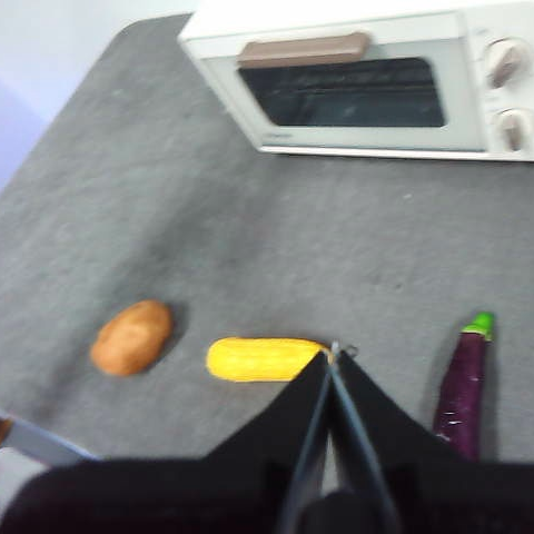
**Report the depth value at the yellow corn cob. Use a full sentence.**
The camera is separated from the yellow corn cob by 49.2 centimeters.

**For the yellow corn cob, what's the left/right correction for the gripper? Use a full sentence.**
Compared with the fingertips, the yellow corn cob sits off to the side by 9.8 centimeters to the left.

